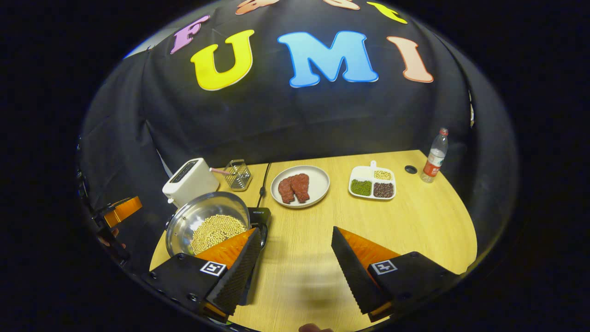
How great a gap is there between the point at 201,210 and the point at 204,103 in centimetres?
54.3

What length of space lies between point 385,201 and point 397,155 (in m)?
0.323

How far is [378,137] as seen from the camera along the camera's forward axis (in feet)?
1.881

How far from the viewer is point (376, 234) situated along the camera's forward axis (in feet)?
1.020

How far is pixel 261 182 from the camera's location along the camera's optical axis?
58.8 cm

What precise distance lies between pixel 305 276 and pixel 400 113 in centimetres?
74.6

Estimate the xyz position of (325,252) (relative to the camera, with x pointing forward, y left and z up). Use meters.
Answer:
(0.306, -0.073, -0.232)

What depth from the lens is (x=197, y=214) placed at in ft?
1.022

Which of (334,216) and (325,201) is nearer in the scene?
(334,216)

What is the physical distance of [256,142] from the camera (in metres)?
0.653

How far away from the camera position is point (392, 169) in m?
0.496

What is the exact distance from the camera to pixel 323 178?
524mm

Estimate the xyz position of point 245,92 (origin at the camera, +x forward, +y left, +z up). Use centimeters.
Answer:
(50.2, 20.3, 35.4)

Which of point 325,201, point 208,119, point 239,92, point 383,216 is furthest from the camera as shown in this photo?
point 208,119

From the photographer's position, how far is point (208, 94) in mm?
498

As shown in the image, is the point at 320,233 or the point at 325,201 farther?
the point at 325,201

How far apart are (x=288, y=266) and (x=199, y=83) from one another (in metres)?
0.833

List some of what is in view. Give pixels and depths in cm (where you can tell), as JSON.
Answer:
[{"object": "wire basket", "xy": [238, 175]}, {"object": "light wooden table", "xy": [415, 221], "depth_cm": 29.6}, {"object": "white toaster", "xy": [190, 180], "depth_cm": 44.1}, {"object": "bench", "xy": [391, 221], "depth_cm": 32.7}, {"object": "bottle", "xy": [435, 156]}, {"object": "steel pot", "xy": [202, 214], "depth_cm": 31.7}]
